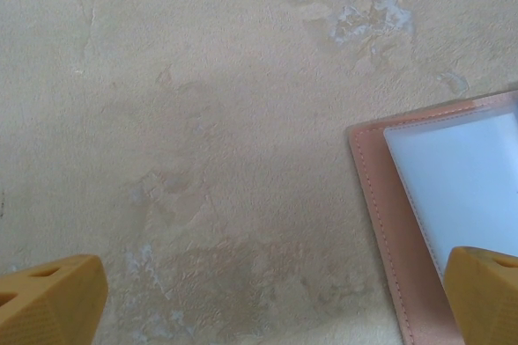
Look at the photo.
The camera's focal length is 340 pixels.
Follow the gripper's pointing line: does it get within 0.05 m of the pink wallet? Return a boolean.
false
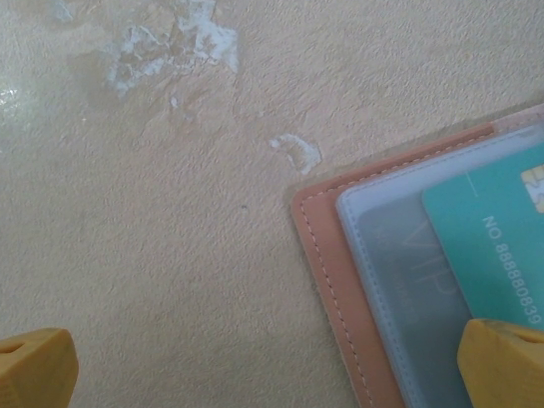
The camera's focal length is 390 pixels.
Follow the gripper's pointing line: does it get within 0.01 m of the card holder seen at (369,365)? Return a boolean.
false
